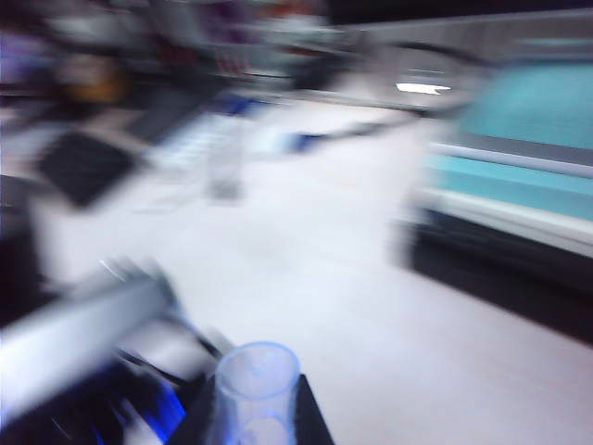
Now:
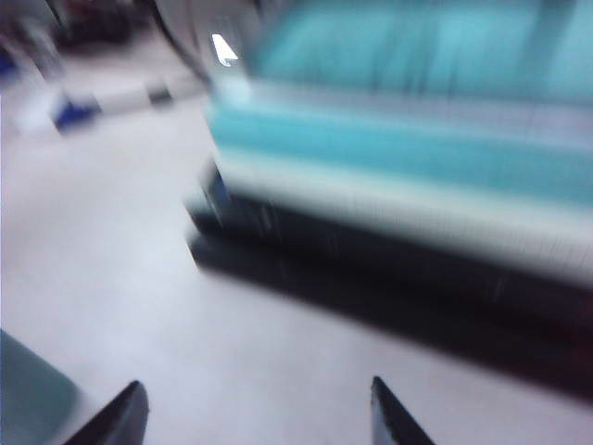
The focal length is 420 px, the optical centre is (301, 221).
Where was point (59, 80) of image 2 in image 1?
[283, 113]
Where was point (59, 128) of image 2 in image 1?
[289, 153]
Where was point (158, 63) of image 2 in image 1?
[363, 99]
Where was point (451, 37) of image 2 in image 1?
out of view
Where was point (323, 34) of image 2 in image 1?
[535, 96]
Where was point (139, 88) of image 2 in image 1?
[348, 121]
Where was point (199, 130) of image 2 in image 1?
[401, 159]
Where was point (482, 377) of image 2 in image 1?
out of view
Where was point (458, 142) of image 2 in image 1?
out of view
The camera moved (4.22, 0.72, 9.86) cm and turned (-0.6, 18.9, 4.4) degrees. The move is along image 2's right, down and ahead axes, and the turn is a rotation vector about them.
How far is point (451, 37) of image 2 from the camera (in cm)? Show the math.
Same point in image 1: out of view, so can't triangulate
Depth ≈ 23.1 cm
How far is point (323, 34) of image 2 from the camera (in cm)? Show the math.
Same point in image 1: (535, 96)
Lens distortion: small
With the camera's turn undone = (535, 96) rotated by (0.6, -18.9, -4.4) degrees = (368, 94)
Parallax in y = 94 - 34 = 60 px
Pixels from centre = 94 - 221 = -127 px
Depth = (focal length × move down - pixels from centre × move ahead) / parallax = (420 × 0.72 - (-127) × 9.86) / 60 = (302.4 - (-1252.22)) / 60 = 1554.62 / 60 = 25.9 cm
